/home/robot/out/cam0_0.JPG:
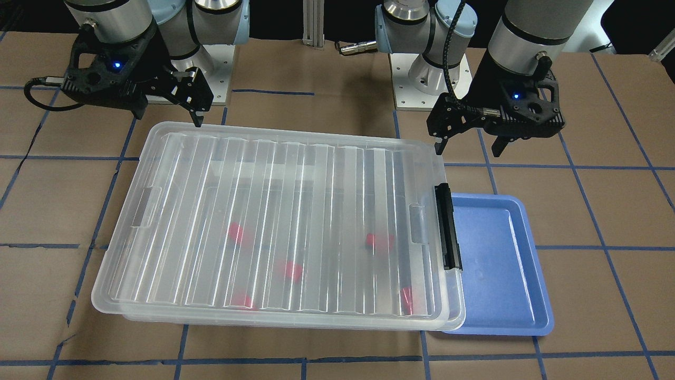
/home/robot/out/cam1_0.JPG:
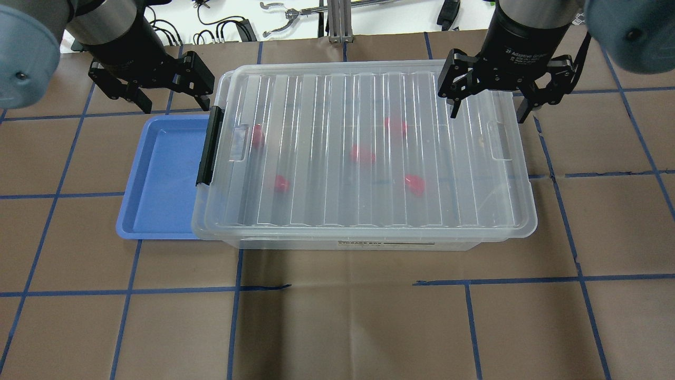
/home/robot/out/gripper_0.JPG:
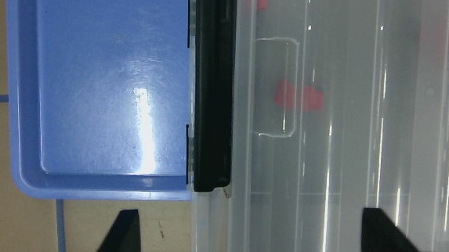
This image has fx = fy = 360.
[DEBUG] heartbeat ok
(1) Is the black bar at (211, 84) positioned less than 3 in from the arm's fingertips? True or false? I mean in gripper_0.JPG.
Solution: false
